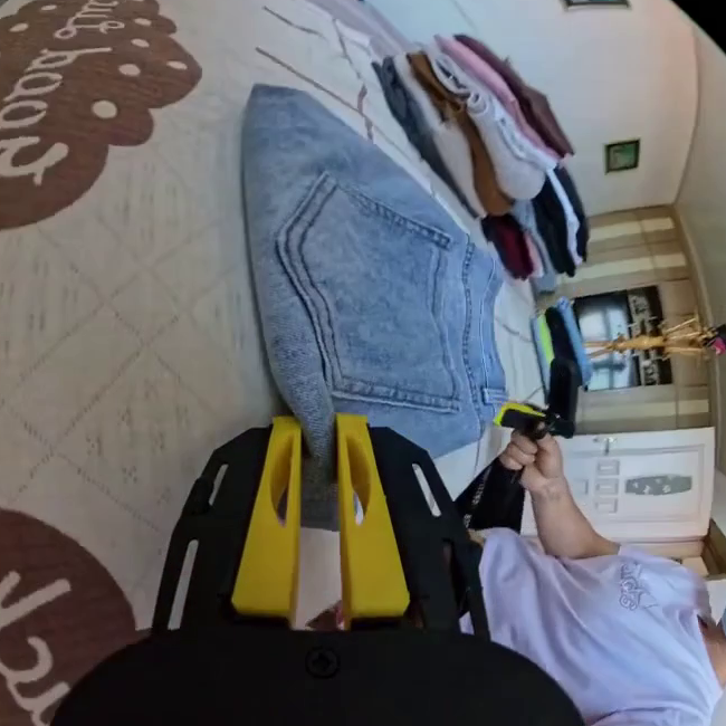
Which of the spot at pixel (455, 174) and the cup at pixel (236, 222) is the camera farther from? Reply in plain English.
I don't see the cup anywhere in the frame.

